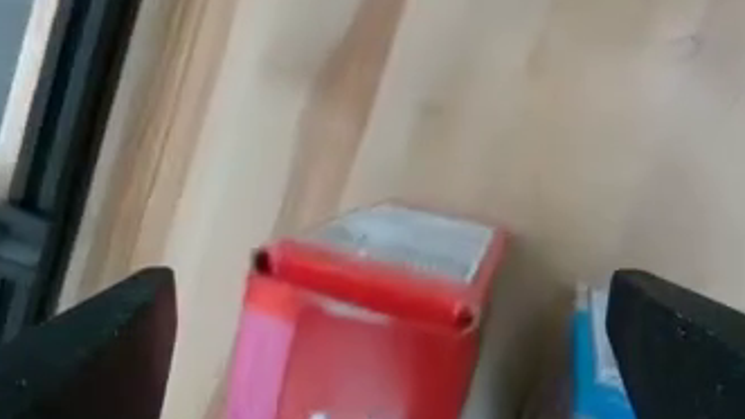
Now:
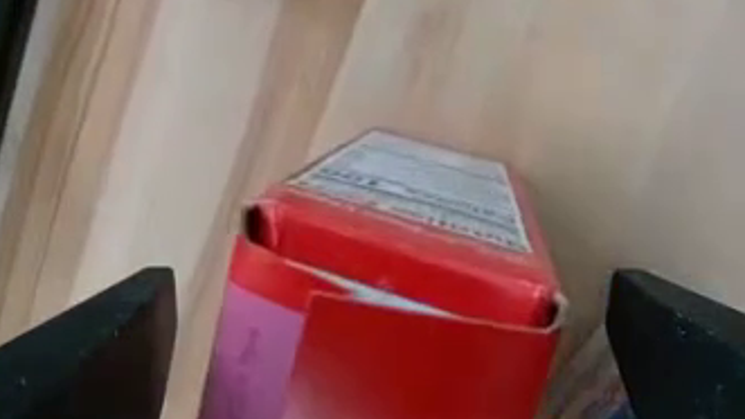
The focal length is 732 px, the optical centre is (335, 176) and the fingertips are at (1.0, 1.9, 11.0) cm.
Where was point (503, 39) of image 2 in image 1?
[493, 121]
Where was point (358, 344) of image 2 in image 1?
[331, 344]
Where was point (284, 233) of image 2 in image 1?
[282, 267]
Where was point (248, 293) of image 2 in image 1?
[256, 312]
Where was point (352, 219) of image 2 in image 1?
[332, 256]
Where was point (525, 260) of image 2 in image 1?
[459, 285]
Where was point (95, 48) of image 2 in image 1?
[159, 139]
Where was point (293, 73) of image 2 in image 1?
[320, 156]
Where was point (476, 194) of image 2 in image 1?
[448, 245]
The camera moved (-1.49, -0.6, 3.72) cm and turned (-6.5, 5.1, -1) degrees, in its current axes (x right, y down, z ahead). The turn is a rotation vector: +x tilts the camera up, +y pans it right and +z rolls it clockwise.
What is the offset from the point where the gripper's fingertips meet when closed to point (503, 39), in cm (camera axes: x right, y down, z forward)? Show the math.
Match in image 1: (493, 121)
Lens distortion: small
With the camera's turn undone = (493, 121) rotated by (6.5, -5.1, 1) degrees = (429, 40)
Parallax in x = 429 - 503 = -74 px
Pixels from centre = 429 - 335 = 94 px
Depth = (focal length * move right - pixels from centre * move ahead) / parallax = (732 * (-1.49) - 94 * 3.72) / (-74) = (-1090.68 - 349.68) / (-74) = -1440.36 / (-74) = 19.5 cm
Right of the camera = (x - centre x) * depth / focal length = (503 - 335) * 19.5 / 732 = 4.5 cm
Down from the camera = (y - centre y) * depth / focal length = (39 - 176) * 19.5 / 732 = -3.6 cm
From the fingertips = (right, down, depth) - fingertips = (4.5, -3.6, 19.5) - (1.0, 1.9, 11.0) = (3.5, -5.5, 8.5) cm
Would closing now pinch that exact spot? no
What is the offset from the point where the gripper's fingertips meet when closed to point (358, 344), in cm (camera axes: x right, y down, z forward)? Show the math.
Match in image 1: (331, 344)
Lens distortion: small
With the camera's turn undone = (331, 344) rotated by (6.5, -5.1, 1) degrees = (264, 258)
Parallax in x = 264 - 358 = -94 px
Pixels from centre = 264 - 335 = -71 px
Depth = (focal length * move right - pixels from centre * move ahead) / parallax = (732 * (-1.49) - (-71) * 3.72) / (-94) = (-1090.68 - (-264.12)) / (-94) = -826.56 / (-94) = 8.8 cm
Right of the camera = (x - centre x) * depth / focal length = (358 - 335) * 8.8 / 732 = 0.3 cm
Down from the camera = (y - centre y) * depth / focal length = (344 - 176) * 8.8 / 732 = 2.0 cm
From the fingertips = (right, down, depth) - fingertips = (0.3, 2.0, 8.8) - (1.0, 1.9, 11.0) = (-0.7, 0.1, -2.2) cm
Would closing now pinch that exact spot? yes
